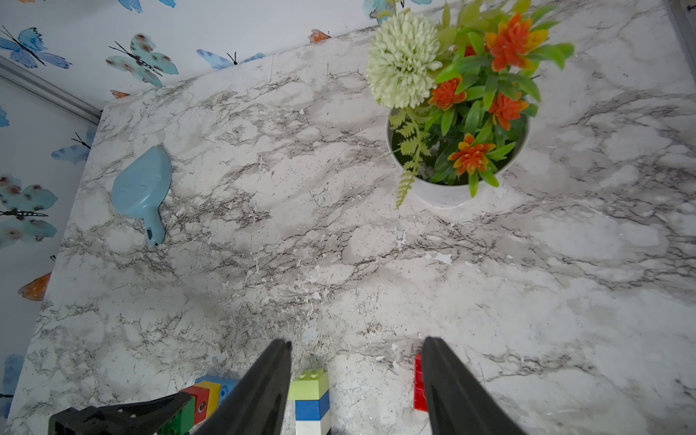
Q1. If you cropped inward from the right edge of this photo, which would be cut off first, the potted plant or the blue brick near (310,410)?
A1. the potted plant

Q2. Is a rightward move in the image the correct choice for getting from the potted plant to the blue brick near (310,410)?
A2. no

Q3. During a left-to-right gripper sweep in the camera's view, is the green brick near (308,388) reached before or after the gripper's present spot?
A3. before

